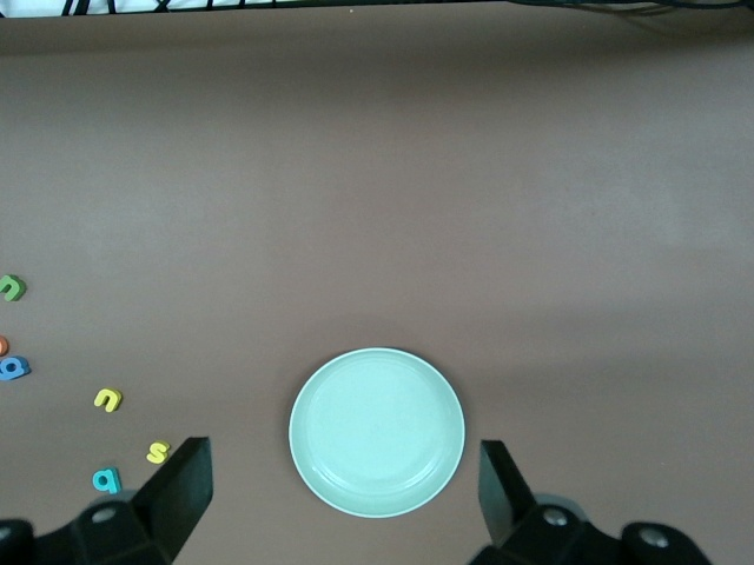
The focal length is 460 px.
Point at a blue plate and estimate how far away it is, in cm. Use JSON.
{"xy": [375, 434], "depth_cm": 53.6}
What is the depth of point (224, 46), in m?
0.51
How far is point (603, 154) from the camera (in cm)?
52.6
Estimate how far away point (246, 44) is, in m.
0.51
